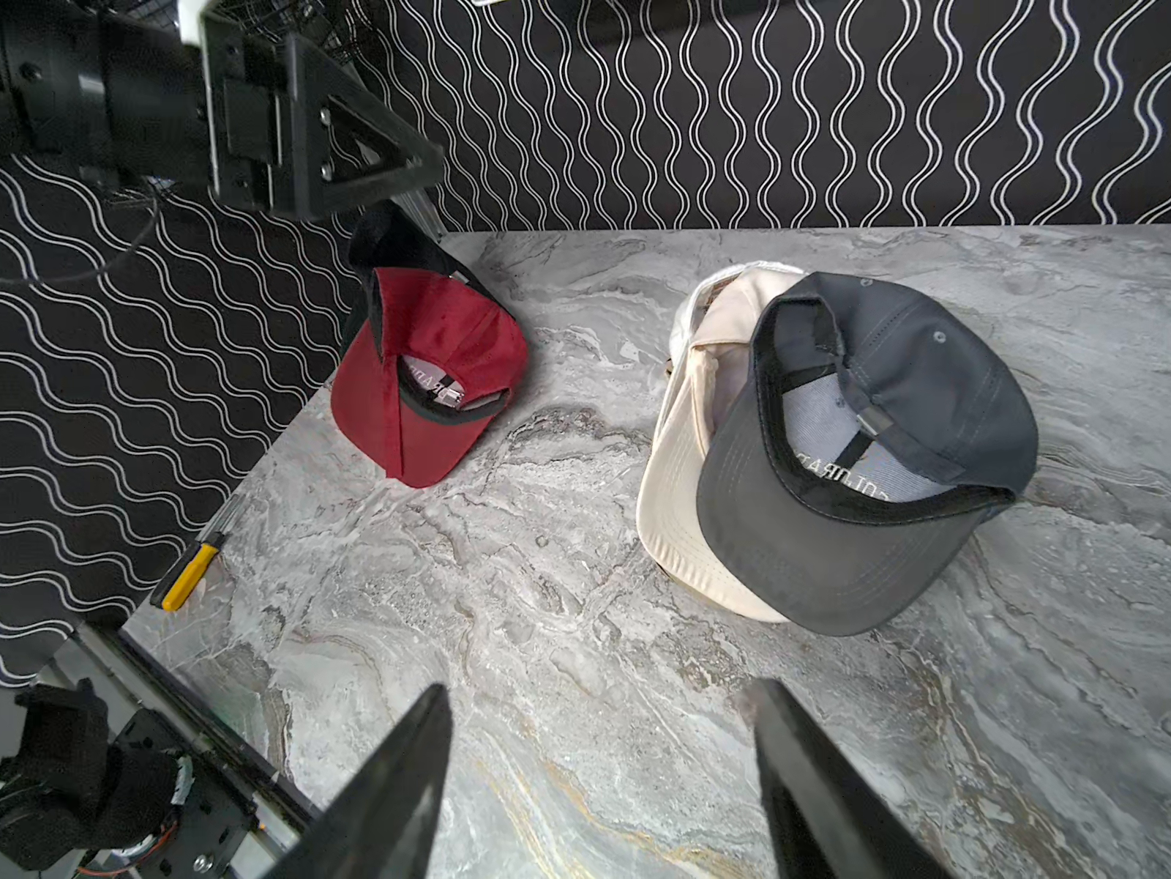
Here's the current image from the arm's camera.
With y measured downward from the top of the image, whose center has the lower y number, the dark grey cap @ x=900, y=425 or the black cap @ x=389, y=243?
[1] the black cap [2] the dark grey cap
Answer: [1] the black cap
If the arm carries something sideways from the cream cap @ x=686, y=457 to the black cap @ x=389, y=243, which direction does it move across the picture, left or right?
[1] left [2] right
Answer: [1] left
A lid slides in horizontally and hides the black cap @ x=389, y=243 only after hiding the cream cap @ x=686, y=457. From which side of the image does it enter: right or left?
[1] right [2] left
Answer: [1] right
